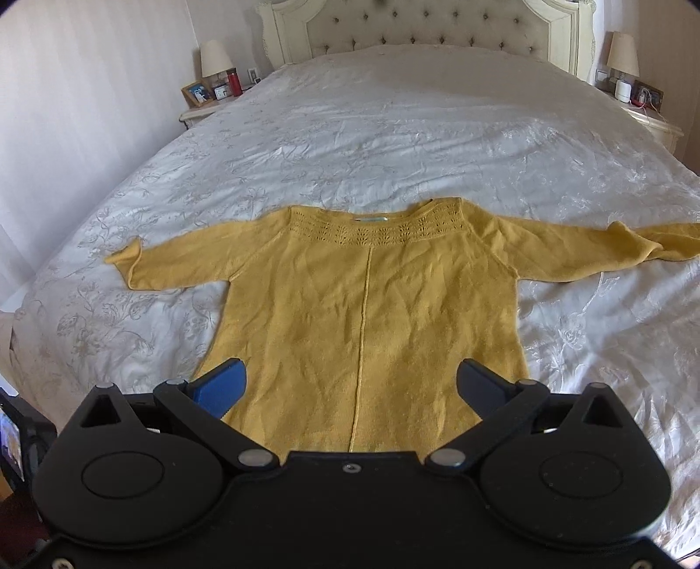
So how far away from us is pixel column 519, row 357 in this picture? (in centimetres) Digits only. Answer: 31.3
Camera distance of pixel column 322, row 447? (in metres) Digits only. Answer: 0.290
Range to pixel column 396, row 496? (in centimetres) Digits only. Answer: 4.7
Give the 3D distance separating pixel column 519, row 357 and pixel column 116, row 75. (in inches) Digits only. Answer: 77.2
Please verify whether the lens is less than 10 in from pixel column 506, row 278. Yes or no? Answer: No.
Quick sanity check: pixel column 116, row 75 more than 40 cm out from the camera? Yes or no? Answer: Yes.
